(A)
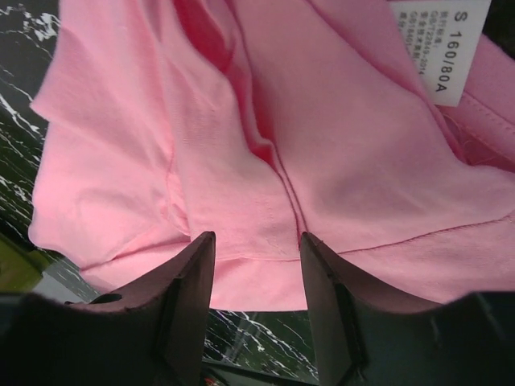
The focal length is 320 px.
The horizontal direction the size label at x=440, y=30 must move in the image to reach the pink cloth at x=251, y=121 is left.
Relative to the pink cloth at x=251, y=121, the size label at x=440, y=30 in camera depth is closer.
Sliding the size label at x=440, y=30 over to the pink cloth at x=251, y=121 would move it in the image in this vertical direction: down.
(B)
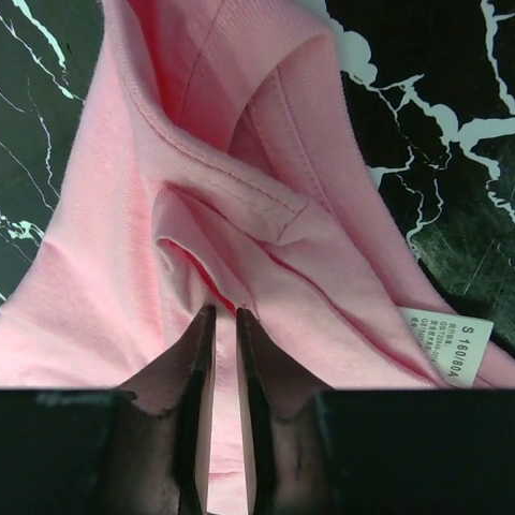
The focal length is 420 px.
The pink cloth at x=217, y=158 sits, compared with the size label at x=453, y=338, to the left in the photo.
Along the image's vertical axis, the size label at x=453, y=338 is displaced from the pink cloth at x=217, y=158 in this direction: down.
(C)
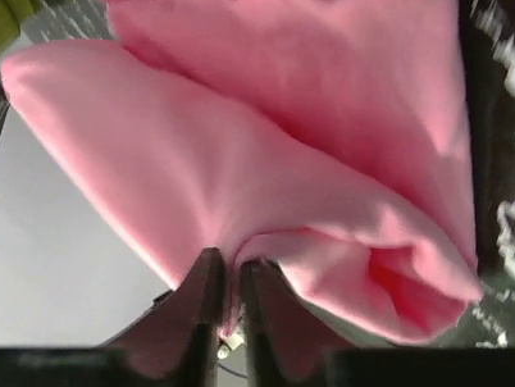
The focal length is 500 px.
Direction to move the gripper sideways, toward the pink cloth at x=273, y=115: right.
